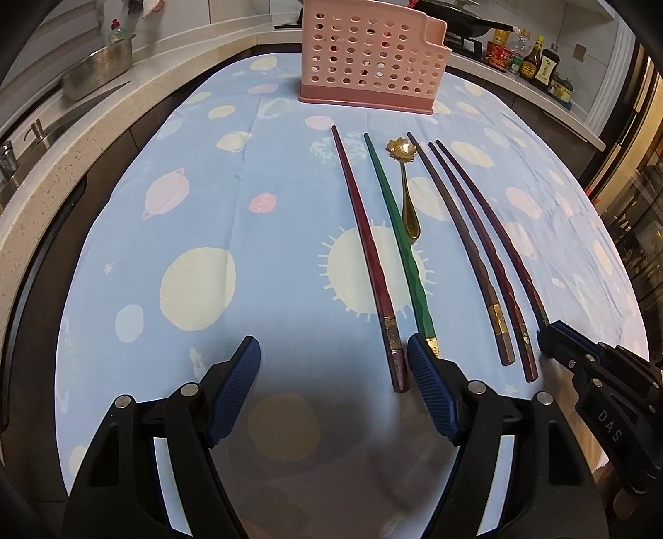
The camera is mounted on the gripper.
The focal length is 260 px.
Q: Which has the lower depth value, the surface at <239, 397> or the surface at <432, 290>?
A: Between the surface at <239, 397> and the surface at <432, 290>, the one more in the foreground is the surface at <239, 397>.
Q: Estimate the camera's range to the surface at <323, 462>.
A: The depth of the surface at <323, 462> is 93 mm.
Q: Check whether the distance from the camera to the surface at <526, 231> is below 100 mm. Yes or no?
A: no
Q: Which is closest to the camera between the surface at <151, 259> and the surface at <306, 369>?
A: Of the surface at <306, 369> and the surface at <151, 259>, the one nearer the lens is the surface at <306, 369>.
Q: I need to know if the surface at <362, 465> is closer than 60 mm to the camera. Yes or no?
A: no
